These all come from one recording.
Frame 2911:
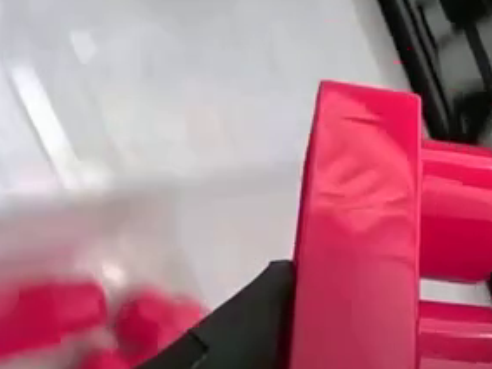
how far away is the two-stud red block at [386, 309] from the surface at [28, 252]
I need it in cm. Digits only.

24.5

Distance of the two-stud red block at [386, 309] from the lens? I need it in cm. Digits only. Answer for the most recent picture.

7.9

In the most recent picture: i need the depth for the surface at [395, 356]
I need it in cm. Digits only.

7.7

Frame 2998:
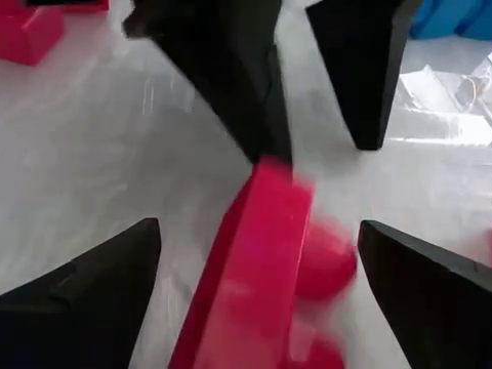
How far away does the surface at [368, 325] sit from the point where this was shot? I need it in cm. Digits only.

11.2

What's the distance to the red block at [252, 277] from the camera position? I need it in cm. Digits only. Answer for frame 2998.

7.6

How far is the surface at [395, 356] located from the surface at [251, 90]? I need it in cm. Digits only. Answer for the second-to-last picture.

29.7

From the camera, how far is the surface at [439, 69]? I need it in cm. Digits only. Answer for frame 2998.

22.6

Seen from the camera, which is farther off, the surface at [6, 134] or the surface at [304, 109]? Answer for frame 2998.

surface at [304, 109]

